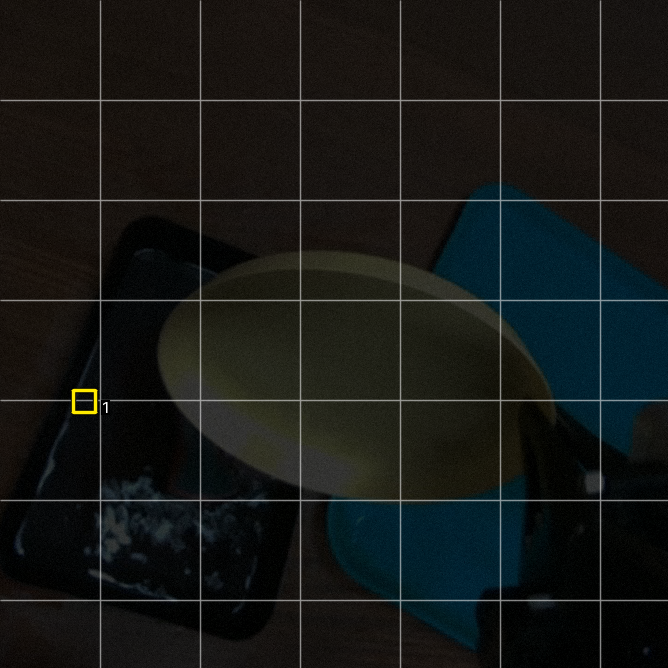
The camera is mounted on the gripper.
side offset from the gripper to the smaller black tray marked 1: Left by 14cm
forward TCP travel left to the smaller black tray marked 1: 30cm
